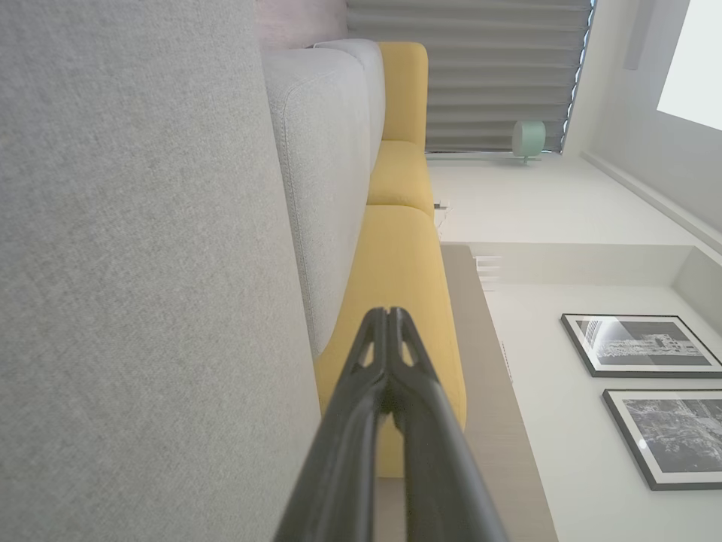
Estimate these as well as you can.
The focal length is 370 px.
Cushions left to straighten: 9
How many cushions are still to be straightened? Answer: 9 cushions
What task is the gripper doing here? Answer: No clear task; the gripper looks empty
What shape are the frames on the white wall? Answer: The frames are rectangular.
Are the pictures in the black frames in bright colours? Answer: No, they're black and white.
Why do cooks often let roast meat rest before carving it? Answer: Resting helps the meat keep more of its juices when it is cut.
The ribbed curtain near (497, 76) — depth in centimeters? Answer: It's about 332 centimetres away.
